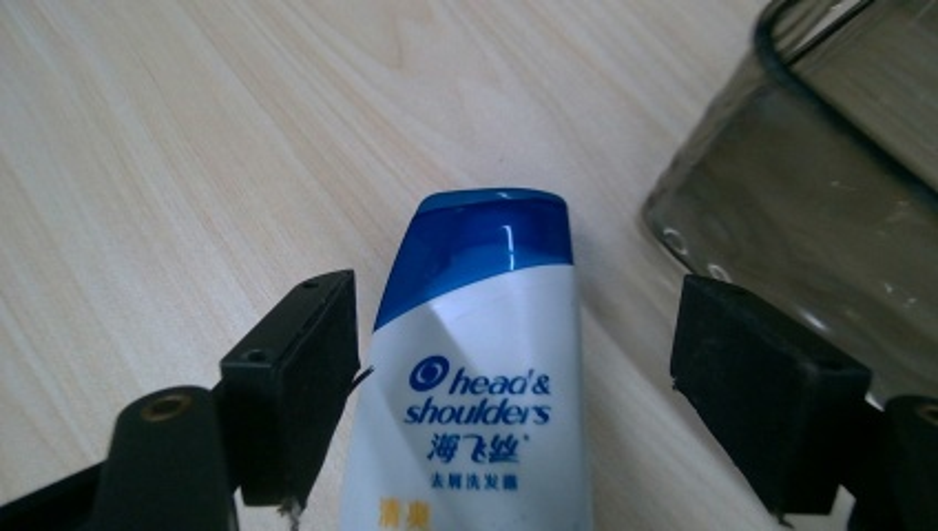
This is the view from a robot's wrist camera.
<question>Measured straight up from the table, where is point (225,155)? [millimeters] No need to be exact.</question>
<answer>Its height is 0 millimetres.</answer>
